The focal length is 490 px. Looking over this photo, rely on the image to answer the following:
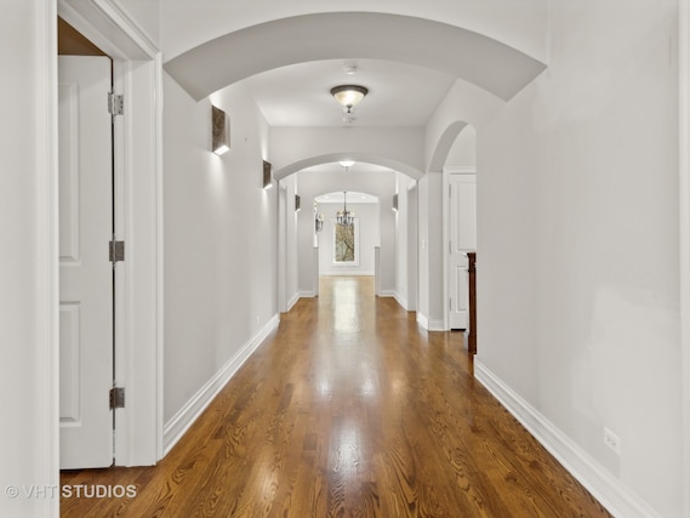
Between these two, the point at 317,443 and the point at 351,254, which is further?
the point at 351,254

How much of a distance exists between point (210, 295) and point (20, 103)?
85.6 inches

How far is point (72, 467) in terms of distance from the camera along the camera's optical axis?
2325 mm

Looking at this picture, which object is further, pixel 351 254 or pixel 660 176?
pixel 351 254

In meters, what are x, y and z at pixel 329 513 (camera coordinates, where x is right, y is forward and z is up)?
(-0.06, 1.91, -1.00)

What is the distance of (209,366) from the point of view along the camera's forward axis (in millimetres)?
3369

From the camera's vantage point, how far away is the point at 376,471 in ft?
7.44

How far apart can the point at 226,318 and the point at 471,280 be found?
254 centimetres

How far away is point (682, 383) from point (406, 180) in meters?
6.88

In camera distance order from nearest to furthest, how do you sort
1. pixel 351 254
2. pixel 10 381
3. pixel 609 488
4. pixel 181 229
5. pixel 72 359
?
1. pixel 10 381
2. pixel 609 488
3. pixel 72 359
4. pixel 181 229
5. pixel 351 254

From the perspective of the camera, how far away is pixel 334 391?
3.52 meters

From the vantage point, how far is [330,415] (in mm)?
3023

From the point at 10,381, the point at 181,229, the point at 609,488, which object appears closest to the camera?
the point at 10,381

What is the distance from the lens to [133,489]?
2142 mm

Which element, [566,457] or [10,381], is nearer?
[10,381]

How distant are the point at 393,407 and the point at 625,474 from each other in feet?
5.02

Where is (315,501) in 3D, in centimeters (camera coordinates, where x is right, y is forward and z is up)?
(-12, 200, -100)

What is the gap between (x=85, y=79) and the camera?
2316 mm

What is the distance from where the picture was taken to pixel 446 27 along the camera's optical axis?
2555mm

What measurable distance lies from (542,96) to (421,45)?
75cm

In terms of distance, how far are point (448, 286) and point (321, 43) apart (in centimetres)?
375

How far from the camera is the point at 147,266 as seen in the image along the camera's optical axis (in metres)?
2.37

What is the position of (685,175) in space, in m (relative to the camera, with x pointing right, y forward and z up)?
(1.05, 1.48, 0.26)
